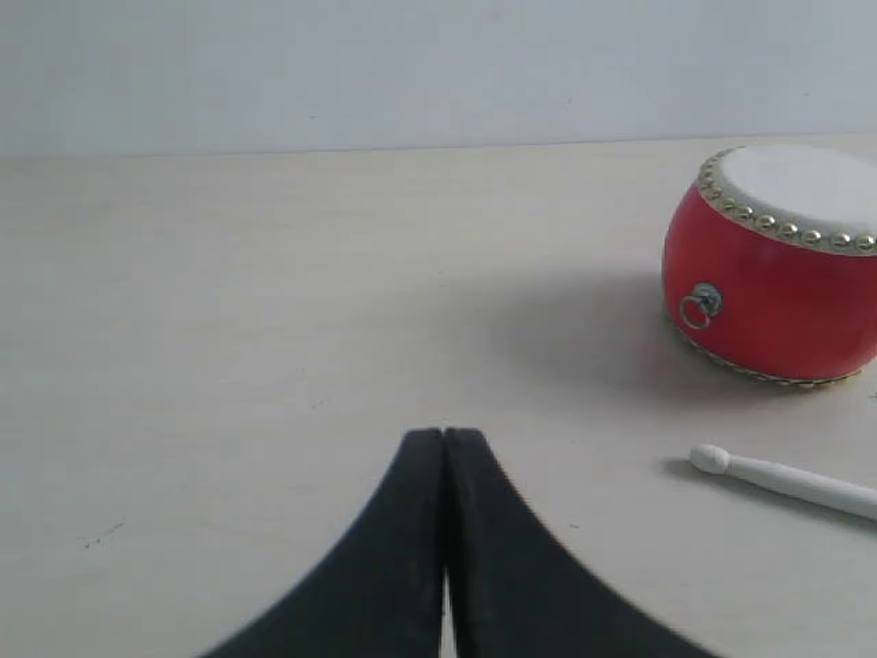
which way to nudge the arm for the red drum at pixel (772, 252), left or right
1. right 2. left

1. right

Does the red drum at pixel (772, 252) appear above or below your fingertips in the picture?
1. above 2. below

1. above

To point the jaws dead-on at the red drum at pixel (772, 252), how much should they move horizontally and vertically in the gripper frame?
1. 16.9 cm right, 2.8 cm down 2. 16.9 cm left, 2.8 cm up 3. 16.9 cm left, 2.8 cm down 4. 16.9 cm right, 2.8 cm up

1. 16.9 cm right, 2.8 cm down

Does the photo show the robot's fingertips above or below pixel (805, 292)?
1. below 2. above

1. below

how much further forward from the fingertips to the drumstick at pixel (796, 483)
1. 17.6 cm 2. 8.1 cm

1. 17.6 cm

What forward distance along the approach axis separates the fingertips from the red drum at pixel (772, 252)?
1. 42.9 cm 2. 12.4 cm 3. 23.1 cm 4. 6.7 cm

3. 23.1 cm

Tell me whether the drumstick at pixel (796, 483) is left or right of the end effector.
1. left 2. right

2. right

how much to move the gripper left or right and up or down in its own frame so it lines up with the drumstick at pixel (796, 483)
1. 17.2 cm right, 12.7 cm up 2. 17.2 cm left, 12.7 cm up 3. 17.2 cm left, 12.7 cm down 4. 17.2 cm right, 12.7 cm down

4. 17.2 cm right, 12.7 cm down

